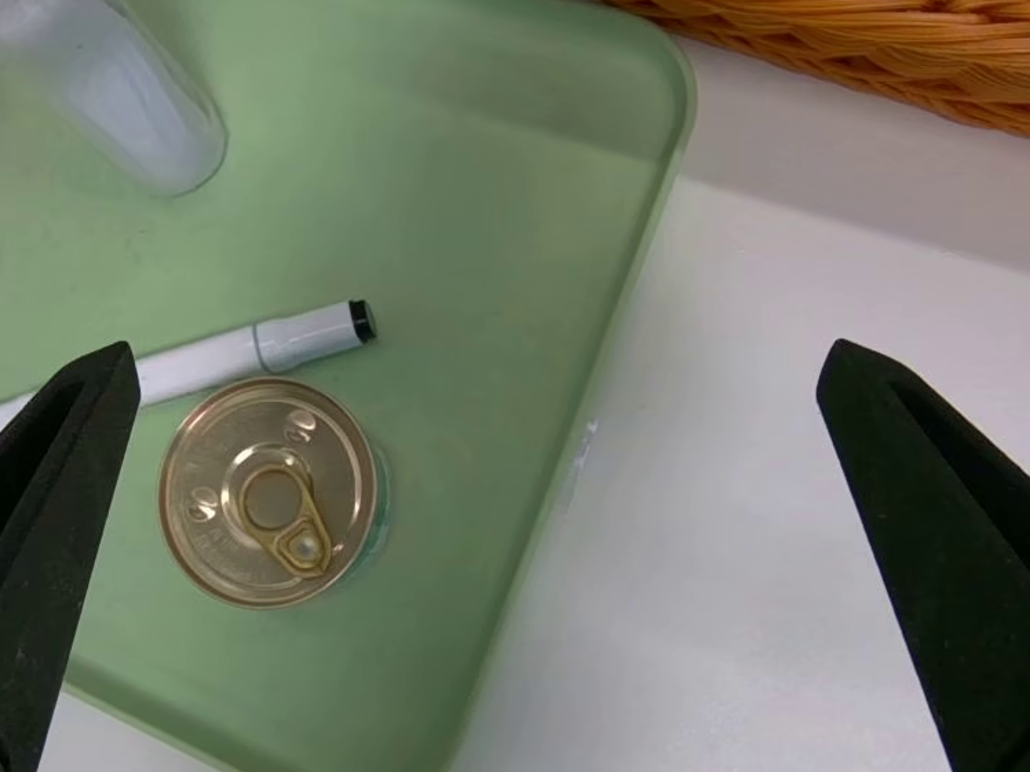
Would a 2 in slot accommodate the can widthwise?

nope

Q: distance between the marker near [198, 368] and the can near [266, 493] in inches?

2.2 in

